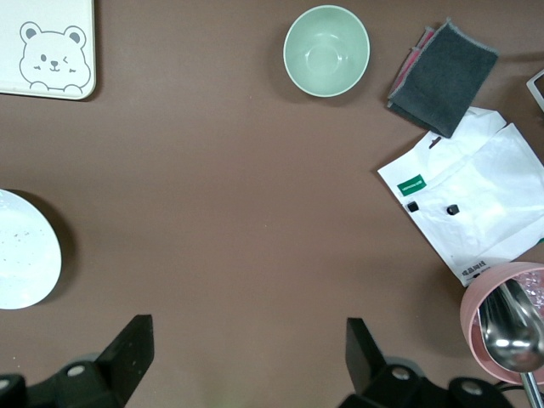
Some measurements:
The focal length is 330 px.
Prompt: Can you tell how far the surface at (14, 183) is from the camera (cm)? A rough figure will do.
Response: Around 57 cm.

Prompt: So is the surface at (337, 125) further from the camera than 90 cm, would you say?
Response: No.

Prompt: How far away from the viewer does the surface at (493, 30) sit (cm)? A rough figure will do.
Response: Around 49 cm.

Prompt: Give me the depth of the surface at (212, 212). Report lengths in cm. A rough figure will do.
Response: Around 57 cm.

